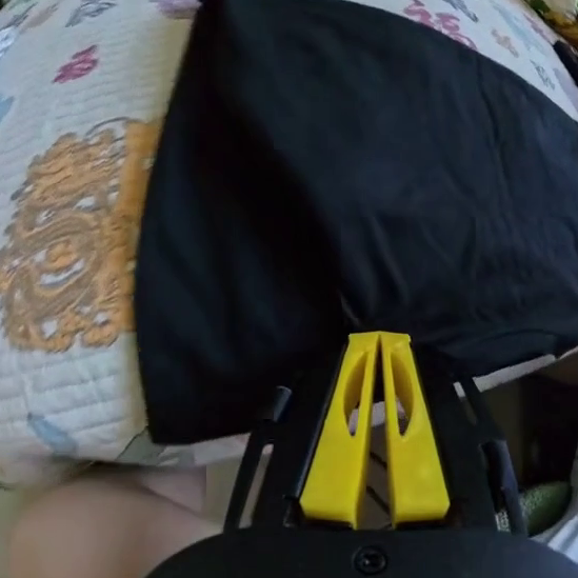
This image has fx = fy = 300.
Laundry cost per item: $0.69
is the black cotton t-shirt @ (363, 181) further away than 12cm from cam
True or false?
true
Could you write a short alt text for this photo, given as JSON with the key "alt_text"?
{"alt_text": "A gripper with yellow fingers in front of a piece of black fabric spread on a pale patterned quilt"}
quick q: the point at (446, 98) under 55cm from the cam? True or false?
true
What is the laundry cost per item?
$0.69
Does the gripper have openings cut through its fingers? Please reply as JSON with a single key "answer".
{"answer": "yes"}
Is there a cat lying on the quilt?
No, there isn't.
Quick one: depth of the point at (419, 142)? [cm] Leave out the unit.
26.2
